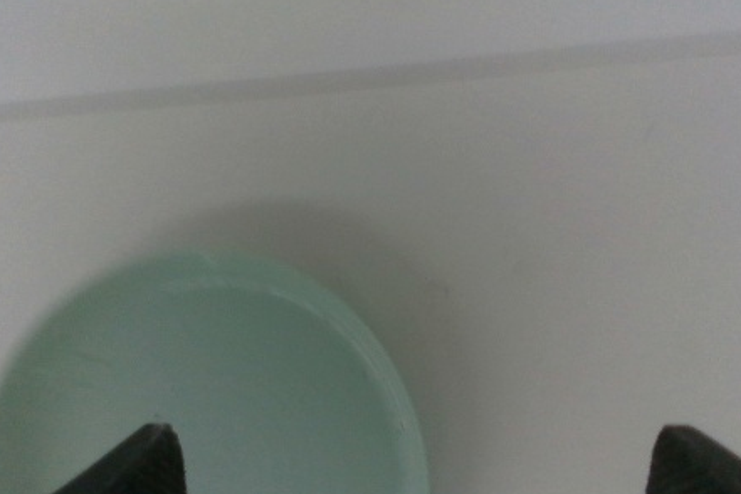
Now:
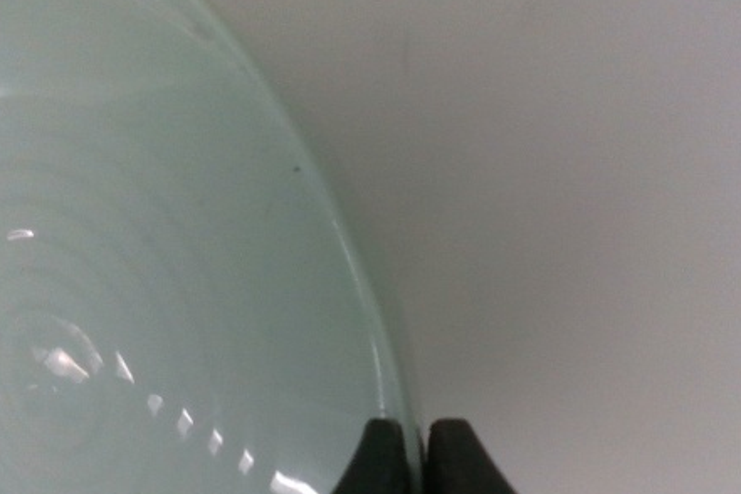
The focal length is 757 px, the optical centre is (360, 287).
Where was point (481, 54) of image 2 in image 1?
[486, 299]
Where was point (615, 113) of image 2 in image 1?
[571, 333]
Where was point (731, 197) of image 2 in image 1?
[650, 386]
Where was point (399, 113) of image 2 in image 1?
[437, 333]
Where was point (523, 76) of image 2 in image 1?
[513, 311]
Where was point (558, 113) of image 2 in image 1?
[536, 333]
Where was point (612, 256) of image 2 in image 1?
[578, 423]
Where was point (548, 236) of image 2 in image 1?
[535, 410]
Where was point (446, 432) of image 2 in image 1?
on the gripper
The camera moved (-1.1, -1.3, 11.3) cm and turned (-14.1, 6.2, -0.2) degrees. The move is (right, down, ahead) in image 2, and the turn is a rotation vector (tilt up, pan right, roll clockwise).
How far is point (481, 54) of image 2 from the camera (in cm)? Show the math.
In image 1: (486, 299)
Lens distortion: small
Corrected for the turn = (486, 299) rotated by (14.1, -6.2, 0.2) degrees = (405, 111)
Shift in x = 405 - 481 = -76 px
Pixels from centre = 405 - 360 = 45 px
Depth = (focal length · move right - pixels from centre · move ahead) / shift = (757 · (-1.1) - 45 · 11.3) / (-76) = (-832.7 - 508.5) / (-76) = -1341.2 / (-76) = 17.6 cm
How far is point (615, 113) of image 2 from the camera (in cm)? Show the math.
In image 1: (571, 333)
Lens distortion: small
Corrected for the turn = (571, 333) rotated by (14.1, -6.2, 0.2) degrees = (487, 147)
Shift in x = 487 - 615 = -128 px
Pixels from centre = 487 - 360 = 127 px
Depth = (focal length · move right - pixels from centre · move ahead) / shift = (757 · (-1.1) - 127 · 11.3) / (-128) = (-832.7 - 1435.1) / (-128) = -2267.8 / (-128) = 17.7 cm
